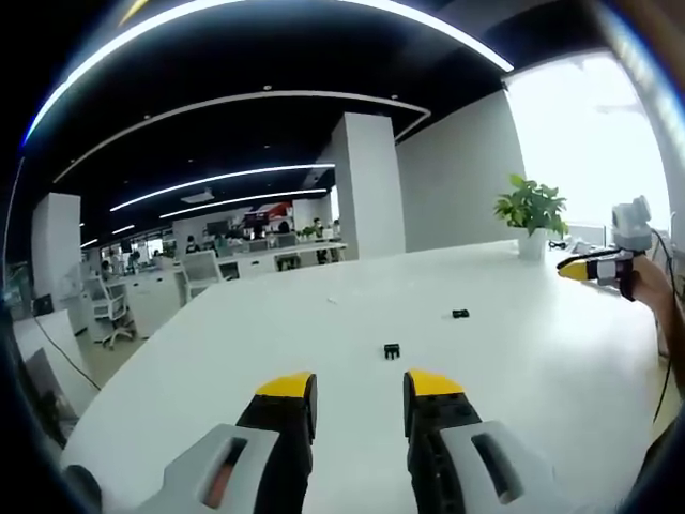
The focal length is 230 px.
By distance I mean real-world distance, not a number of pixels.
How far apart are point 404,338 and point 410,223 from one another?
2865 millimetres

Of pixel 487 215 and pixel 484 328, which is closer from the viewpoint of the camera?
pixel 484 328

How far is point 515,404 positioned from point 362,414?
13.9 cm

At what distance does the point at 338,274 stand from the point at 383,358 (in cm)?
53.6

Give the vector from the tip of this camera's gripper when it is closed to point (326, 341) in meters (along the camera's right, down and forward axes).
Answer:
(-0.034, 0.053, 0.191)

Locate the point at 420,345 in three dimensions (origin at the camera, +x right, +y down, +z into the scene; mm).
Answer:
(87, 98, 274)

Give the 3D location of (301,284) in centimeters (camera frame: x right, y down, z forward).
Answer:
(-15.8, 4.6, 68.8)

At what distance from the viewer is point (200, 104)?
170.9cm

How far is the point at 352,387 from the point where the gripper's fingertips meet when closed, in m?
0.107

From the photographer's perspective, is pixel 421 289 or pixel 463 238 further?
pixel 463 238

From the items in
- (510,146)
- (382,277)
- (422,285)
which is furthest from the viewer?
(510,146)

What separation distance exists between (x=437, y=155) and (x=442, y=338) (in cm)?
270.8

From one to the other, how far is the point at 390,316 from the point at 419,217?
8.787 feet

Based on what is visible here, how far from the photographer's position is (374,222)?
9.628 feet

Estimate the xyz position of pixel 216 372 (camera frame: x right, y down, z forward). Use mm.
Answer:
(-173, 131, 230)

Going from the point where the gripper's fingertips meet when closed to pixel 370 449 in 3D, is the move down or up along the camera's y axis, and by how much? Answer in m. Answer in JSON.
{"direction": "down", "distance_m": 0.082}

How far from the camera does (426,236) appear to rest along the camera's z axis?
276.7 cm

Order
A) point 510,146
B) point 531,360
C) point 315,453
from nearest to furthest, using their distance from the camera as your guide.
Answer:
point 315,453 < point 531,360 < point 510,146

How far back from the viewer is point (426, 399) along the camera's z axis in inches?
2.97

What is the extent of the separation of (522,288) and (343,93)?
2778mm

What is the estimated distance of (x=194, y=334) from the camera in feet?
1.106

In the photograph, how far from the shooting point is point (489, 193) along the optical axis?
1873mm

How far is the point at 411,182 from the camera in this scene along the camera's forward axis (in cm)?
284.7

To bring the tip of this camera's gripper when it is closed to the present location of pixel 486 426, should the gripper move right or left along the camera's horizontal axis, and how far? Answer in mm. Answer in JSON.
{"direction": "right", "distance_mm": 45}

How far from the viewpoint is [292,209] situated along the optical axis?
4.618 m

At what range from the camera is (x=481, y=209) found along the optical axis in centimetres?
200.6

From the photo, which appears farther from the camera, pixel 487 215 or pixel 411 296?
pixel 487 215
